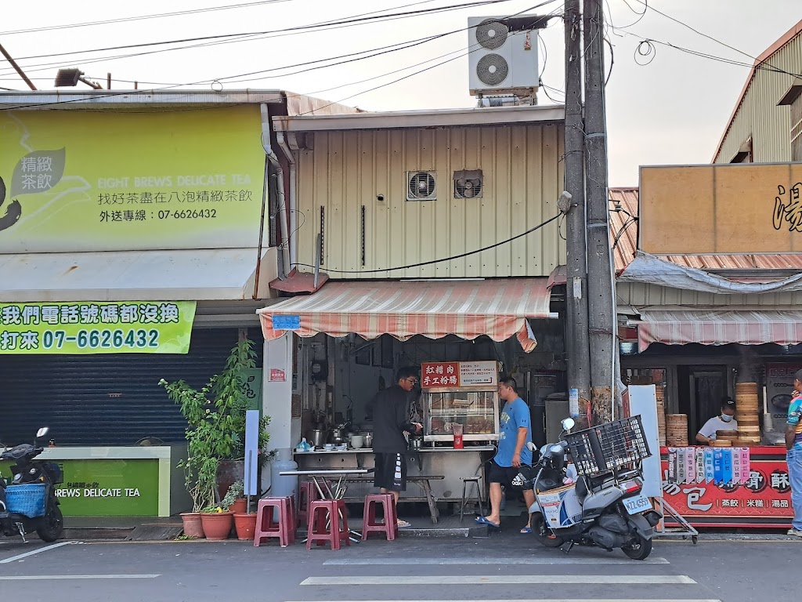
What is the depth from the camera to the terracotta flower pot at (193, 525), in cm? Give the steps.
Edges: (192, 512), (192, 538)
True span across the line of sight ≈ 31.9 cm
Span in pixels = 538 - 512 = 26 px
Focal length ≈ 900 px
Distance = focal length · true span / span in pixels = 900 · 31.9 / 26 = 1104.2 cm
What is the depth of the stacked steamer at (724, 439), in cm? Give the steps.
Edges: (710, 440), (738, 440)
True span across the line of sight ≈ 34.8 cm
Span in pixels = 738 - 710 = 28 px
Distance = focal length · true span / span in pixels = 900 · 34.8 / 28 = 1118.6 cm
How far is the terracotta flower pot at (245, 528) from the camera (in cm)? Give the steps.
Edges: (244, 512), (244, 540)
True span across the line of sight ≈ 33.4 cm
Span in pixels = 540 - 512 = 28 px
Distance = focal length · true span / span in pixels = 900 · 33.4 / 28 = 1073.6 cm
